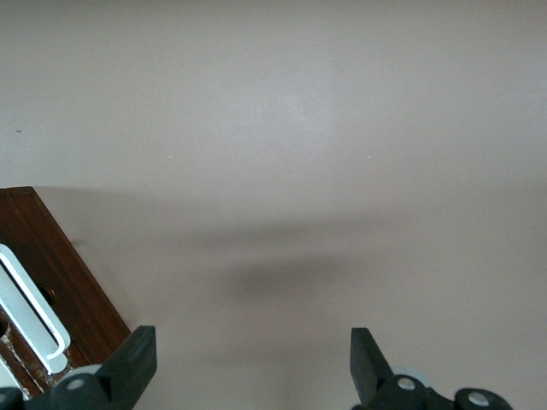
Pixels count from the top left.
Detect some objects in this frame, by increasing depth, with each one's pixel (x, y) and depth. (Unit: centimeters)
1. white plastic handle: [20, 298], 44.0 cm
2. dark brown wooden box: [96, 329], 53.6 cm

